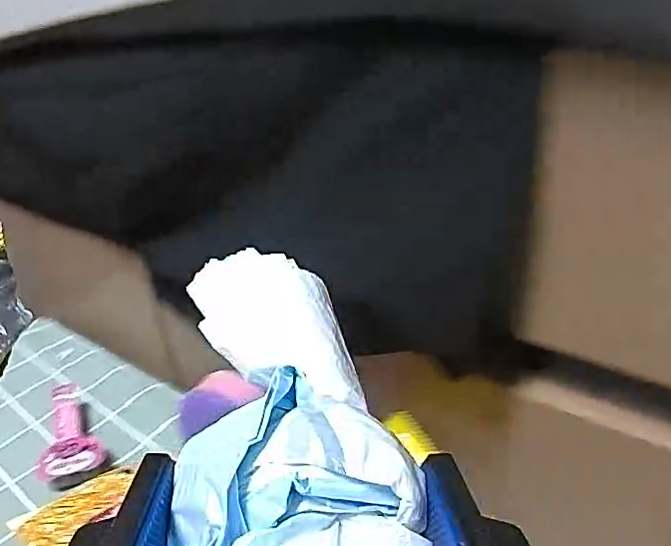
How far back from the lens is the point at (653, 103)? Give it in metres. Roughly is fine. ~0.19 metres.
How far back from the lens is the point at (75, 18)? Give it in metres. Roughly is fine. ~0.35 metres.
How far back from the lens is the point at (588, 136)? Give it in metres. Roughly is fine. ~0.21 metres.
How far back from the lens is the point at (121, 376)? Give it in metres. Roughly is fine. ~0.49 metres.
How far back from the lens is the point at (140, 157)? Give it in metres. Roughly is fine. ~0.36 metres.
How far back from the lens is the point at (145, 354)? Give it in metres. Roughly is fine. ~0.52 metres.
